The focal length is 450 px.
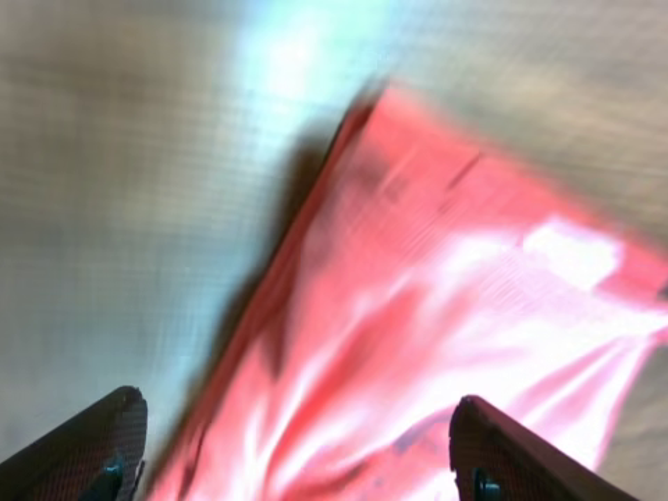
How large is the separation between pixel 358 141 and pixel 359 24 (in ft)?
0.13

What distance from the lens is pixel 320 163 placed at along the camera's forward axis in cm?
17.3

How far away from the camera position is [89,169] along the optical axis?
151mm

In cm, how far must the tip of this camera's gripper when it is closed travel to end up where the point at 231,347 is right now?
10.2

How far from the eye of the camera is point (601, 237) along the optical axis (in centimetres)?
21.6

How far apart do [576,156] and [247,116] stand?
0.14m

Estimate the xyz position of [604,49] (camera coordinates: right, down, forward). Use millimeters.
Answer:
(108, -81, 187)

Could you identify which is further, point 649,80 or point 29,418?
point 649,80

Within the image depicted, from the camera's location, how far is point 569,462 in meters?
0.07

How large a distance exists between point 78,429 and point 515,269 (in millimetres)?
175

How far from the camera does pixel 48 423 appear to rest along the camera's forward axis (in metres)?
0.18

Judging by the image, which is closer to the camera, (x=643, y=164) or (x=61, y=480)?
(x=61, y=480)

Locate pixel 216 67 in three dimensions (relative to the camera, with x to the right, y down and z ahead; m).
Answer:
(-0.040, -0.062, 0.151)

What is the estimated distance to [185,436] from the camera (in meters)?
0.20

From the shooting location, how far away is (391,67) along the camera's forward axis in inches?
6.59

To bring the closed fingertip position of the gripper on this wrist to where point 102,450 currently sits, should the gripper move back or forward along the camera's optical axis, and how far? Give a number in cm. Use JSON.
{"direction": "back", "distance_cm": 2.2}

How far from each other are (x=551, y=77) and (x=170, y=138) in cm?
15.0

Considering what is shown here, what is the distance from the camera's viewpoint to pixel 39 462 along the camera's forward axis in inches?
2.30

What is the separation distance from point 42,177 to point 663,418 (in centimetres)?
35.1

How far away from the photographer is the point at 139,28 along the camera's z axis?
0.463 ft

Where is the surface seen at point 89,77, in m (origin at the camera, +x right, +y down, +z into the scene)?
(-0.080, -0.057, 0.142)

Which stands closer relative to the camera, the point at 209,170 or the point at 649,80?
the point at 209,170

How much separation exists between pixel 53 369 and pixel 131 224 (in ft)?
0.23

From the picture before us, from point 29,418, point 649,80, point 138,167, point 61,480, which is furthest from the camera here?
point 649,80

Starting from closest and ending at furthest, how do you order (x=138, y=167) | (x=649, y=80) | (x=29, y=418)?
1. (x=138, y=167)
2. (x=29, y=418)
3. (x=649, y=80)

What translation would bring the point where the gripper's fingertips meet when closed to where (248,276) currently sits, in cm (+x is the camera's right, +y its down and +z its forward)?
(-2.7, -2.4, 8.6)

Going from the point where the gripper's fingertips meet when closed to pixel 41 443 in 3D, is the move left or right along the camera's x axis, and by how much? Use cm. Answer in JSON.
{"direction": "left", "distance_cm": 3.6}
